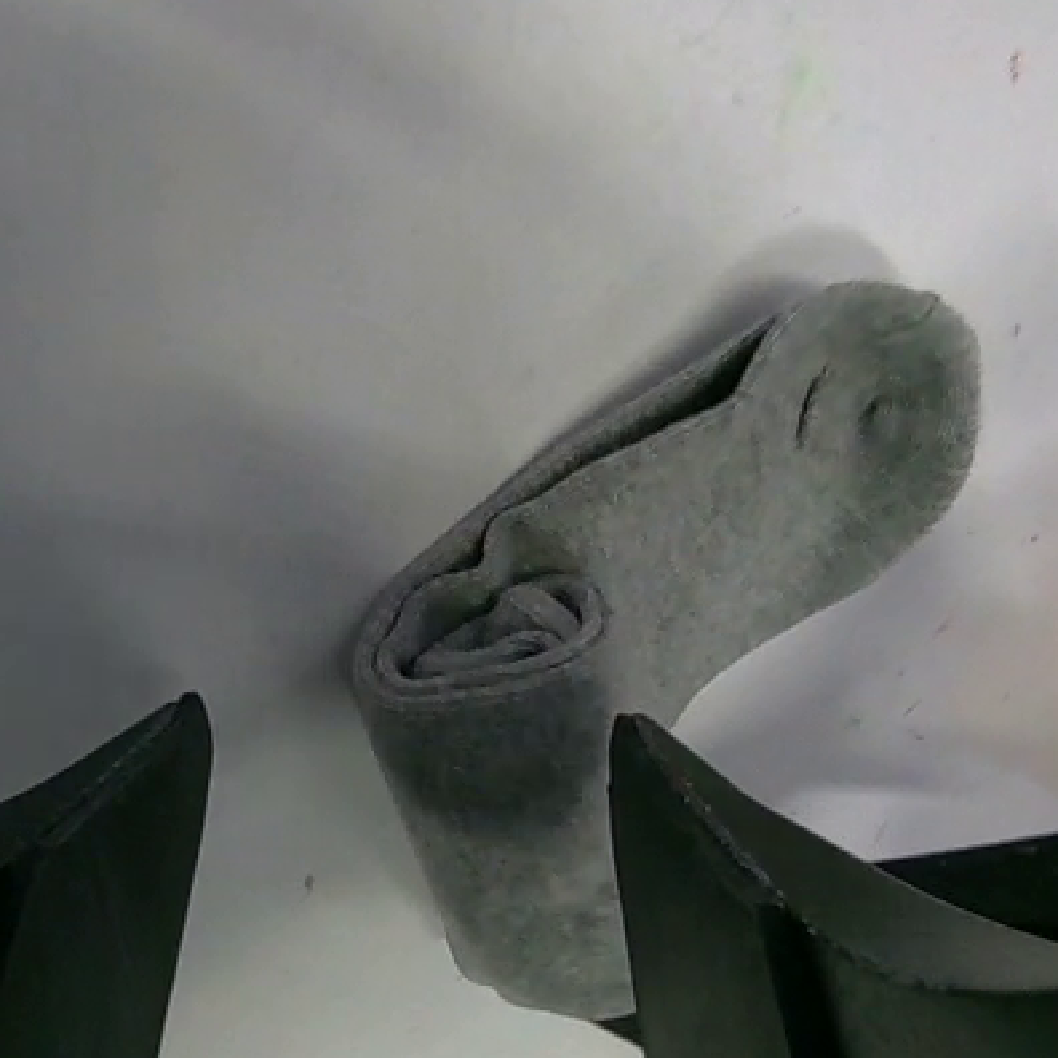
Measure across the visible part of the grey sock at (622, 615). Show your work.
Actual size ≈ 12.7 cm
Edge pixels: (439, 907), (828, 290)
Apparent size = √((828 - 439)² + (907 - 290)²) = 729 px
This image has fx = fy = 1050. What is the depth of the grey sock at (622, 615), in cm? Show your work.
Distance = focal length × actual size / apparent size = 1050 × 12.7 / 729 = 18.3 cm
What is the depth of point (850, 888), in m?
0.086
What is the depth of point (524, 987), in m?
0.185
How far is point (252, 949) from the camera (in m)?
0.196
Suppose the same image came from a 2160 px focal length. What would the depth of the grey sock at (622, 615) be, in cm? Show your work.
Distance = focal length × actual size / apparent size = 2160 × 12.7 / 729 = 37.6 cm
